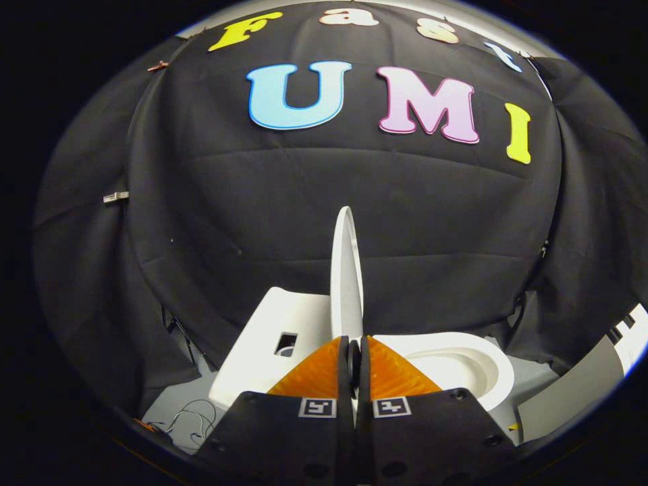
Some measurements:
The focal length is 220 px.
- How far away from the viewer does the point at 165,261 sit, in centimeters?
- 68.1 cm
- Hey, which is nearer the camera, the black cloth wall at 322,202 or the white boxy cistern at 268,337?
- the white boxy cistern
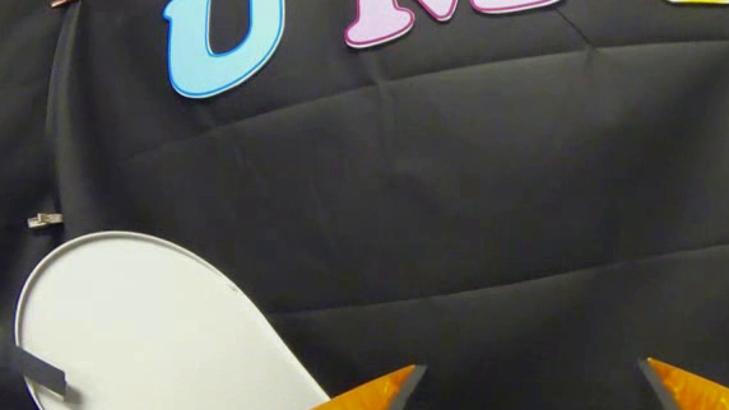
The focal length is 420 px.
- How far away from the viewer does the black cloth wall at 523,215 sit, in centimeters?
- 57.8 cm
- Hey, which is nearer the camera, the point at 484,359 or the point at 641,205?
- the point at 641,205
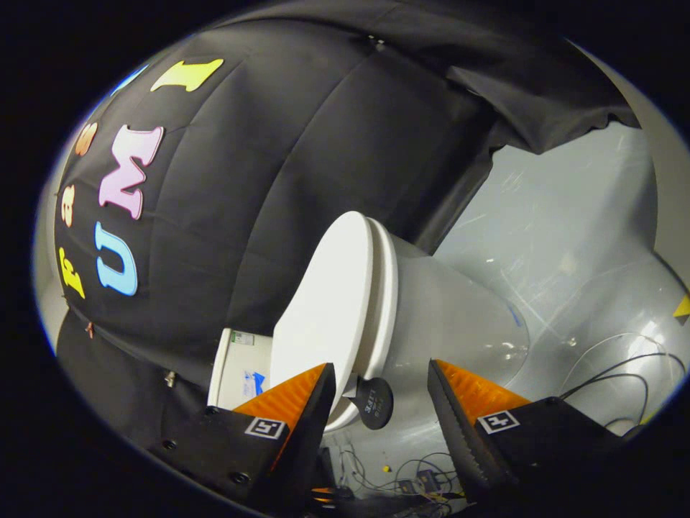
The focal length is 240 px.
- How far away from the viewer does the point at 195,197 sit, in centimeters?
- 58.9 cm
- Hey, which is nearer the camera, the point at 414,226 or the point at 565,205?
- the point at 565,205
